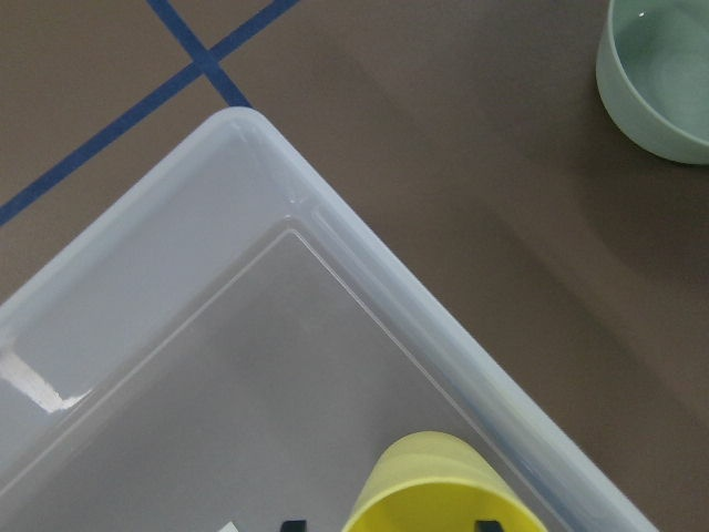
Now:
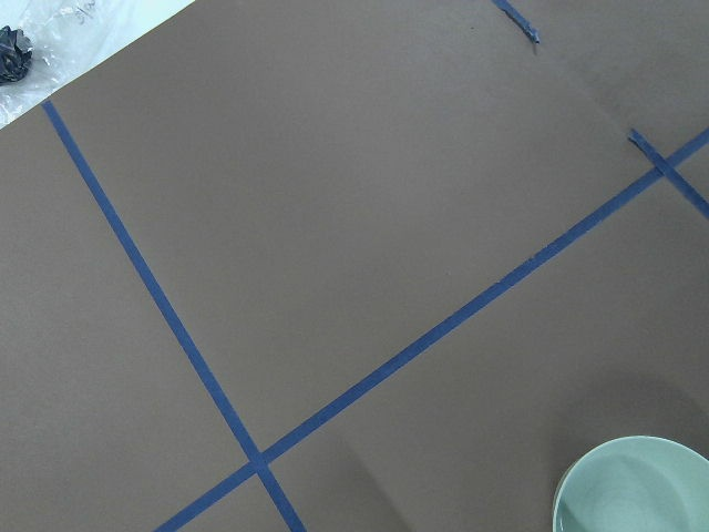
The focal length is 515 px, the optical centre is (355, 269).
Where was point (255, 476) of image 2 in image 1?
[201, 77]
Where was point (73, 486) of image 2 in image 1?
out of view
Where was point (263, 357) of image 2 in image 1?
out of view
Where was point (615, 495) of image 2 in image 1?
[675, 51]
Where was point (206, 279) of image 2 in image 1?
out of view
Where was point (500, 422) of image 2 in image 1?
out of view
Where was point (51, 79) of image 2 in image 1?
out of view
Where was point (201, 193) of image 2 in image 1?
out of view
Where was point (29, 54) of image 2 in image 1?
out of view
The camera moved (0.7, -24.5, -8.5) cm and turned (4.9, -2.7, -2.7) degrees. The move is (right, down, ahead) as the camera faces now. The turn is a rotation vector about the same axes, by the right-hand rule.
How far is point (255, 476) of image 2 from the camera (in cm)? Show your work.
In image 1: (201, 77)
Lens distortion: small
Corrected for the turn = (201, 77) rotated by (-4.9, 2.7, 2.7) degrees = (239, 122)
Disparity in y = 122 − 476 = -354 px
Pixels from centre = 122 − 269 = -147 px
Depth = (focal length × move down − pixels from centre × move ahead) / disparity = (515 × (-24.5) − (-147) × (-8.5)) / (-354) = (-12617.5 − 1249.5) / (-354) = -13867 / (-354) = 39.2 cm
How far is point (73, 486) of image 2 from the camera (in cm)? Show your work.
In image 1: out of view, so can't triangulate
Estimated depth ≈ 40.2 cm
